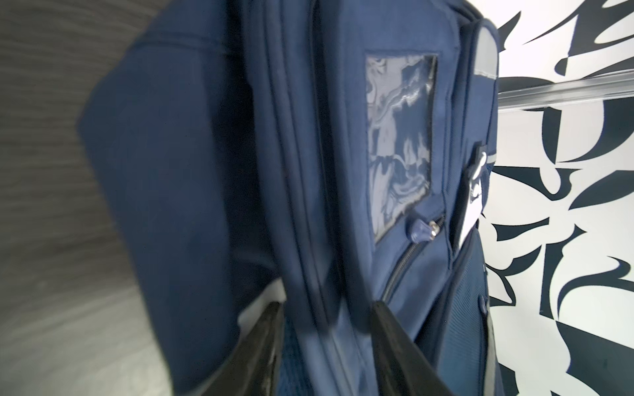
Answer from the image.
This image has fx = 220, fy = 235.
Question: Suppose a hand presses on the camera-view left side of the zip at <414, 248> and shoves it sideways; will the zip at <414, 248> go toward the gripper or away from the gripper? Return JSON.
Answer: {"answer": "away from the gripper"}

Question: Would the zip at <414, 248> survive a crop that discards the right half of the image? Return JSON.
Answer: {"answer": "no"}

